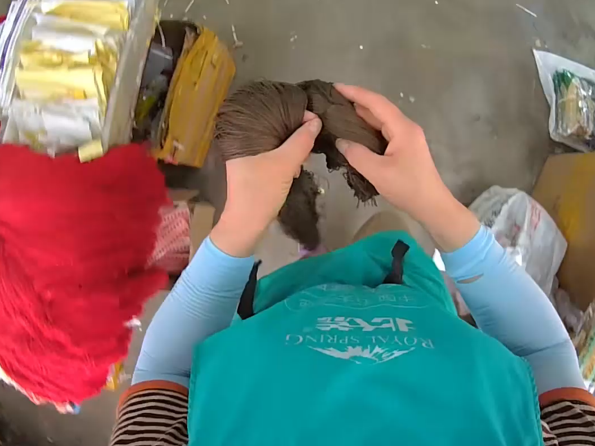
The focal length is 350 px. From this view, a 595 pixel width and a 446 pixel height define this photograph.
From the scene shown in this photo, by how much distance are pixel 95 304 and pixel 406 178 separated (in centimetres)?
56.3

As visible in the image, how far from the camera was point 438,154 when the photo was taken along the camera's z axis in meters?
1.303

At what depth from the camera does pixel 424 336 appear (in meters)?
0.241

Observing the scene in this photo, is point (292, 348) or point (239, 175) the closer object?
point (292, 348)

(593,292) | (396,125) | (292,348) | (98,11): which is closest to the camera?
(292,348)

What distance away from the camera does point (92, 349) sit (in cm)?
54.2

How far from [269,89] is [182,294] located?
218 millimetres

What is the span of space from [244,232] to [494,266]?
0.245 metres

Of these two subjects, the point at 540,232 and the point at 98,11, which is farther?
the point at 540,232

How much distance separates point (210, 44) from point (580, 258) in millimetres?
1474

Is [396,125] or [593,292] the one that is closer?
[396,125]

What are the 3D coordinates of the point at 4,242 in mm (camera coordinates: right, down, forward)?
(-559, 40, 484)

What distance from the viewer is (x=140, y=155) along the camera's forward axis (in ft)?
2.367

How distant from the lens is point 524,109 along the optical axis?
4.085 feet

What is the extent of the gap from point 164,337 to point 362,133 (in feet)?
0.956

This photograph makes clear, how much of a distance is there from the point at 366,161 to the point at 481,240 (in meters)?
0.138

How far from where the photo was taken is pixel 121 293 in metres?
0.606

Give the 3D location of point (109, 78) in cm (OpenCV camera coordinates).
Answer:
(-37.2, -28.0, 56.8)

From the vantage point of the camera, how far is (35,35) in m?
0.549

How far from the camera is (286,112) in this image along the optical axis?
0.305 meters

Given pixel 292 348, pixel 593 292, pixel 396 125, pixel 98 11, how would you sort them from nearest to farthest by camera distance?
1. pixel 292 348
2. pixel 396 125
3. pixel 98 11
4. pixel 593 292

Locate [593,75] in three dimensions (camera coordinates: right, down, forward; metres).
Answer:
(1.474, -0.742, 1.145)

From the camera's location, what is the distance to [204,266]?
330 mm
